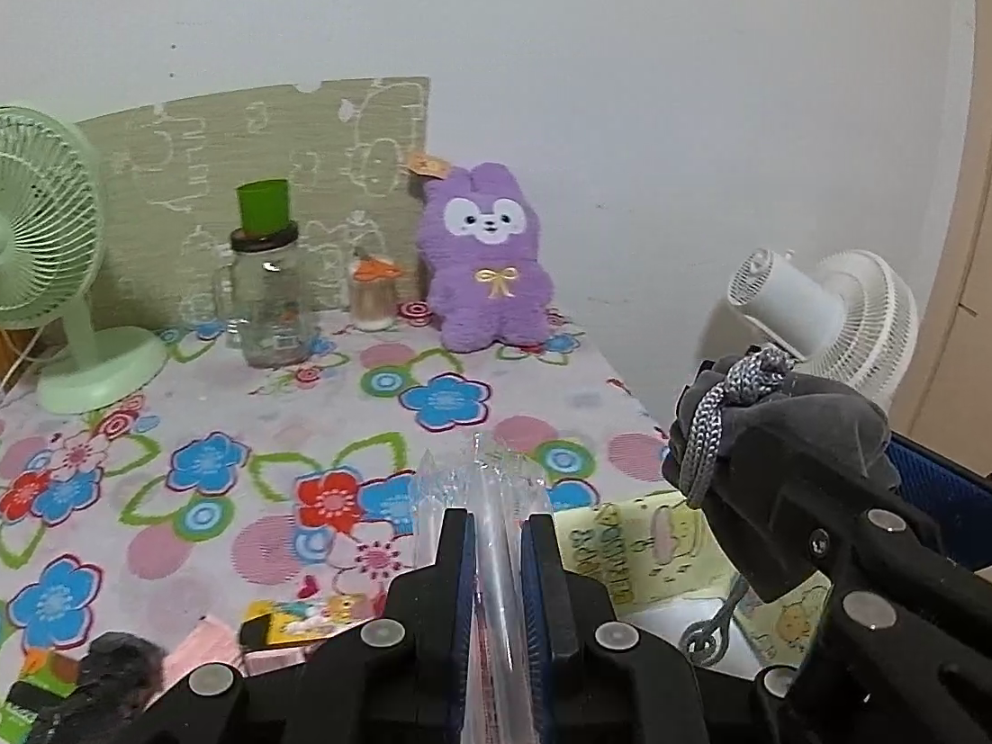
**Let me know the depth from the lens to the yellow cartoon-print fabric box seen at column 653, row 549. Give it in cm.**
Close to 26.5 cm.

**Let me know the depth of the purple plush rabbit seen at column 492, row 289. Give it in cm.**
Close to 56.5 cm.

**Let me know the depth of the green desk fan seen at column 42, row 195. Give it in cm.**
Close to 32.4 cm.

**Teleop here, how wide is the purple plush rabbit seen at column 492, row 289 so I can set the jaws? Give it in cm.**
About 11.8 cm, judging by the image.

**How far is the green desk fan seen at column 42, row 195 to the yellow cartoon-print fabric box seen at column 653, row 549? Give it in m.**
0.513 m or so.

